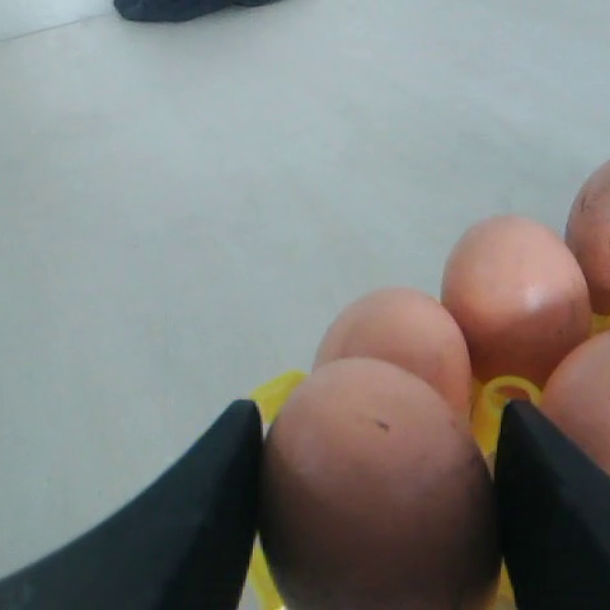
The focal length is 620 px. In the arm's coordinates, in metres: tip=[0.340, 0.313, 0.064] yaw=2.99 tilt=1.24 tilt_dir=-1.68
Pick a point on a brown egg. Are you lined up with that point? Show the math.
Brown egg: pixel (378, 505)
Spot straight below the gripper: (382, 444)
Error right in the picture ≈ 0.001 m
Error up in the picture ≈ -0.023 m
Picture right, in the arm's axes = (cos(yaw), sin(yaw)) = (cos(2.99), sin(2.99)) = (-0.989, 0.151)
Picture up, in the arm's axes = (-sin(yaw), cos(yaw)) = (-0.151, -0.989)
Move = error right * picture right + error up * picture up = 0.001 * (-0.989, 0.151) + (-0.023) * (-0.151, -0.989) = (0.002, 0.023) m
New position = tip + move = (0.340, 0.313) + (0.002, 0.023) = (0.342, 0.336) m
Distance to move = sqrt(0.002^2 + 0.023^2) = 0.023 m
Lined up (within 0.02 m)? 0.023 >= 0.02, so no
